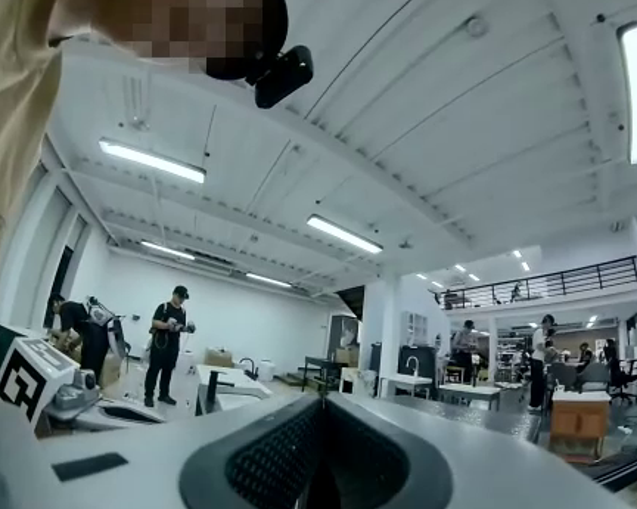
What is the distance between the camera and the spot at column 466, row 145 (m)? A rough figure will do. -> roughly 1.6 meters
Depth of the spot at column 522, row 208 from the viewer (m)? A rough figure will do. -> roughly 2.1 meters
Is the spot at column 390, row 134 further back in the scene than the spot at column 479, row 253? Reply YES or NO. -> NO
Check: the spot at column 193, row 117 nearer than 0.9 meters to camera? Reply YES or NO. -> NO
